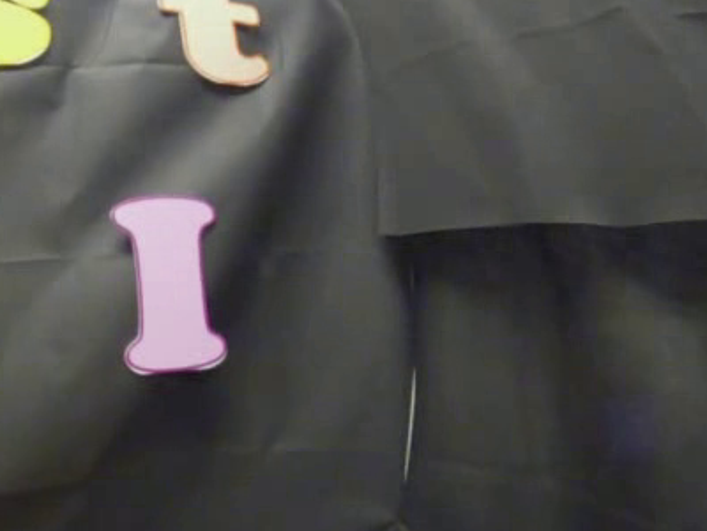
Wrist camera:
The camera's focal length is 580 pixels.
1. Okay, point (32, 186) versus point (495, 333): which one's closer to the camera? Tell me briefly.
Looks like point (32, 186).
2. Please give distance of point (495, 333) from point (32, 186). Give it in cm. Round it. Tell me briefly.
Around 80 cm.
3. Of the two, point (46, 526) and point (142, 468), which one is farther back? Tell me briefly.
Probably point (142, 468).
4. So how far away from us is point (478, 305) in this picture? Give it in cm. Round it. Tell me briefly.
100 cm from the camera.
